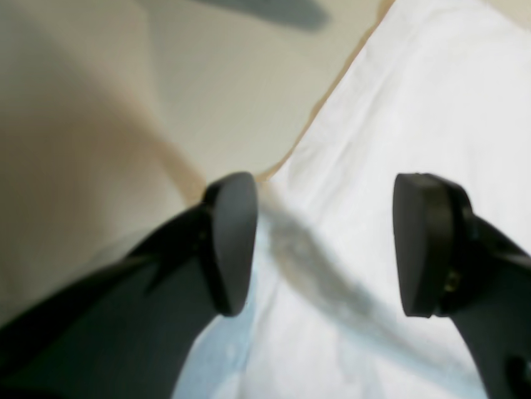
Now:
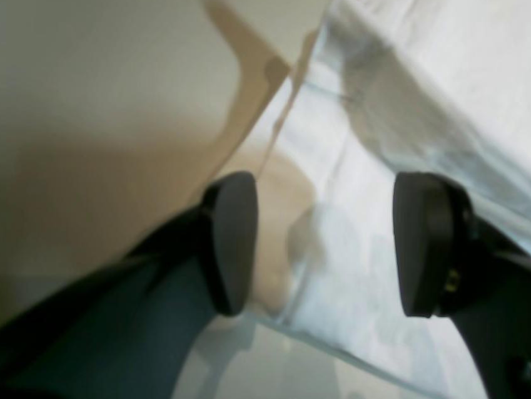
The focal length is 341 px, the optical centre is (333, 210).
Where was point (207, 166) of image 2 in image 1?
hidden
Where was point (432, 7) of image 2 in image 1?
[363, 147]
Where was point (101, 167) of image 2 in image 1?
hidden
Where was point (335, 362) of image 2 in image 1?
out of view
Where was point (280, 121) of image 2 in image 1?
hidden
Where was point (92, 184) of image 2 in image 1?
hidden
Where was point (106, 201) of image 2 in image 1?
hidden
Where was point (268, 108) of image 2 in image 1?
hidden
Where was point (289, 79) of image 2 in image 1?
hidden
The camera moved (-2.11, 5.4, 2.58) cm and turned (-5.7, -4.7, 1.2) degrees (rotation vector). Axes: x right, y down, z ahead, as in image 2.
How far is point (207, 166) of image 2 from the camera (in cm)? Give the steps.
In image 1: hidden, so can't triangulate
Depth ≈ 15.4 cm
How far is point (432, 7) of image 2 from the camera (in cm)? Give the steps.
In image 1: (363, 147)
Lens distortion: small
Without the rotation = (363, 147) rotated by (5.7, 4.7, -1.2) degrees = (391, 109)
Shift in y = 109 − 7 = 102 px
Pixels from centre = 109 − 210 = -101 px
Depth = (focal length × move down − pixels from centre × move ahead) ÷ shift = (341 × 5.4 − (-101) × 2.58) ÷ 102 = (1841.4 − (-260.58)) ÷ 102 = 2101.98 ÷ 102 = 20.6 cm
